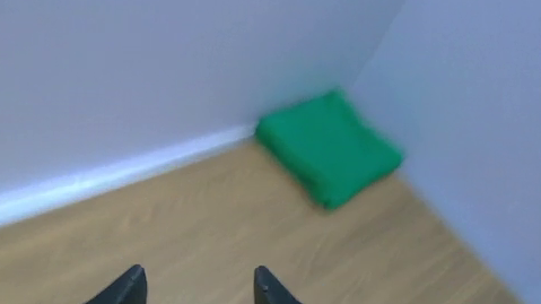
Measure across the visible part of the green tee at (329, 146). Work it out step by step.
Physical size ≈ 19.0 cm
Opposite edges: (290, 105), (367, 185)
Apparent size = √((367 - 290)² + (185 - 105)²) = 111 px
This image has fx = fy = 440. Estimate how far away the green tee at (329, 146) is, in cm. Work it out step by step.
Depth = focal length × physical size / apparent size = 440 × 19.0 / 111 = 75.3 cm
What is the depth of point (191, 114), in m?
0.649
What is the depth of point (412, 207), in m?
0.771
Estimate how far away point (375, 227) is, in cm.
71.7
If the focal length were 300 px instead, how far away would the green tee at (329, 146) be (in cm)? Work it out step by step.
Depth = focal length × physical size / apparent size = 300 × 19.0 / 111 = 51.4 cm
